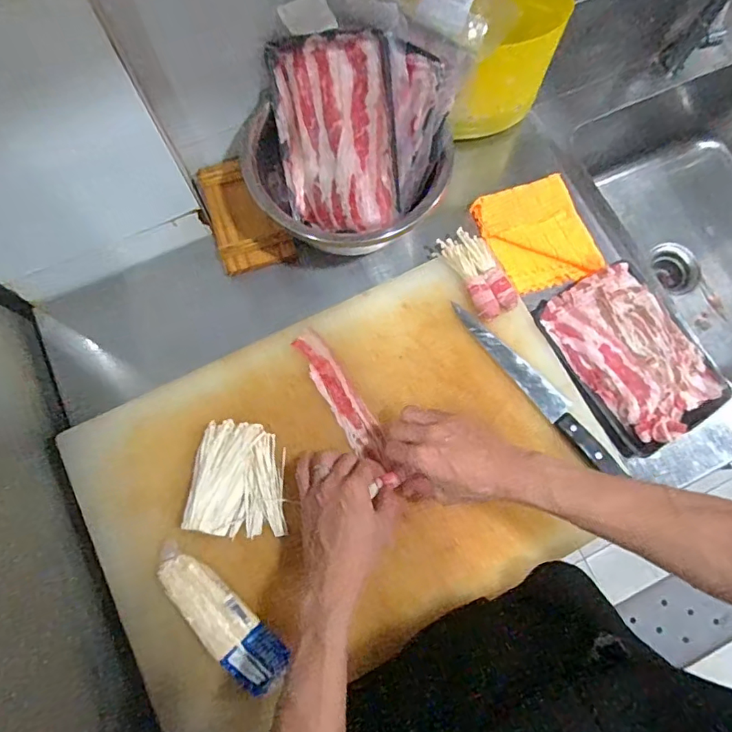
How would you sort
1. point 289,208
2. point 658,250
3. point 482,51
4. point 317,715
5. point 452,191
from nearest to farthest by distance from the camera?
point 317,715 < point 482,51 < point 289,208 < point 452,191 < point 658,250

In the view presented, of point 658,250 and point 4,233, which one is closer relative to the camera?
point 4,233

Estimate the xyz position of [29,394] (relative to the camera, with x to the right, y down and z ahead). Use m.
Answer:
(-0.411, 0.035, 0.623)

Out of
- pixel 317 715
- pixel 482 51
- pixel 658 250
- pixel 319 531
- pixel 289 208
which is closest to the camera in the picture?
pixel 317 715

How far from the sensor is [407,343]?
0.640m

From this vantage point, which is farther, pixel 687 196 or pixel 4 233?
pixel 687 196

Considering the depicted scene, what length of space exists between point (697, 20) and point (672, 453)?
68.9 centimetres

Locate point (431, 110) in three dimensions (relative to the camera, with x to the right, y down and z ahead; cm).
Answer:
(7.5, -29.2, 58.4)

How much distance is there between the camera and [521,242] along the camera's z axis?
0.692 metres

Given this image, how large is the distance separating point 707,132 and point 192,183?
3.536 ft

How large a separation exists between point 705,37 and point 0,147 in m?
1.008

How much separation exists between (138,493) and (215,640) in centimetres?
18.6

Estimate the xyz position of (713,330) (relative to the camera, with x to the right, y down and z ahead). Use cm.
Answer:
(69.2, -7.0, 101.7)

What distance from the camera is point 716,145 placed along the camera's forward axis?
3.583 ft

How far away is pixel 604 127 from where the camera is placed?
3.198 ft

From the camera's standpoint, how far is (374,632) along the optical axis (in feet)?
1.813

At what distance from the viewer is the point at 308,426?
61.2cm

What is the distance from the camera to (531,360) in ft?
2.076

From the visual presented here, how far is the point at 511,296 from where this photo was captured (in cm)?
64.0

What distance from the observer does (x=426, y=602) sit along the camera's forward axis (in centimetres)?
57.3

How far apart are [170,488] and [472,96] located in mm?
646

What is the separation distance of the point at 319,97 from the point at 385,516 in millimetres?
474

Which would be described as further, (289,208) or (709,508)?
(289,208)
